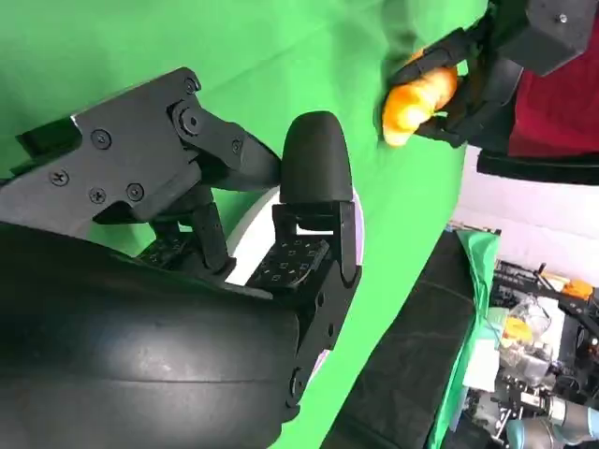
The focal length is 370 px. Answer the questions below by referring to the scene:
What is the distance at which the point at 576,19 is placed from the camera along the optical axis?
0.245m

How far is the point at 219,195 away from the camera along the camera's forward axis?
217 mm

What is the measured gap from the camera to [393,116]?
35.3 cm

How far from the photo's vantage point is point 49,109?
13.6 centimetres

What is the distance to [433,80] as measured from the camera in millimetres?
339

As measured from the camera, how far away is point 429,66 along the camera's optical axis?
0.331m

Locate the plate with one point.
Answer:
(254, 235)

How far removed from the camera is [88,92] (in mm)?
145

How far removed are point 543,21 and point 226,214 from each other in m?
0.243

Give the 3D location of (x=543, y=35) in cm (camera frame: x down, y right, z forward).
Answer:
(-12.9, 16.2, 24.2)

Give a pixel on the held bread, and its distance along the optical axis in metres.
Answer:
(416, 98), 0.337 metres

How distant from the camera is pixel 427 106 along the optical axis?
33.9 cm

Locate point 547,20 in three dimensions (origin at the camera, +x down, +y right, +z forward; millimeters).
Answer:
(-139, 165, 242)
